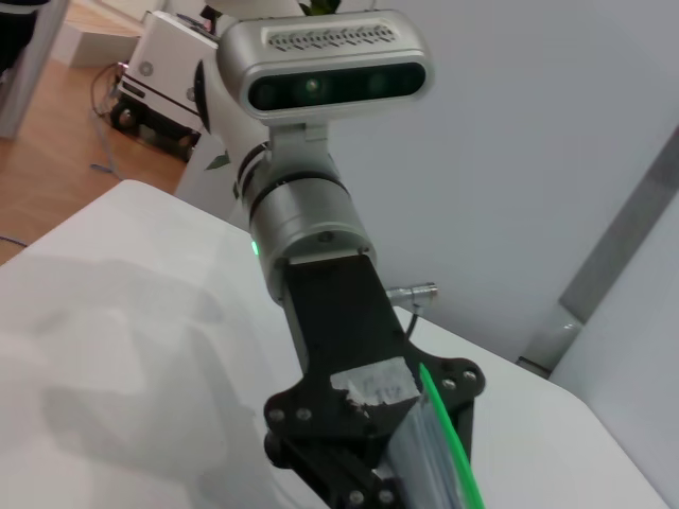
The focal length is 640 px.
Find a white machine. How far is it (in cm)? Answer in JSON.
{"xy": [156, 100], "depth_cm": 373.8}
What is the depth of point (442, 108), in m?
0.68
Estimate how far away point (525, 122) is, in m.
0.70
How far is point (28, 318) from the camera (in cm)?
39.3
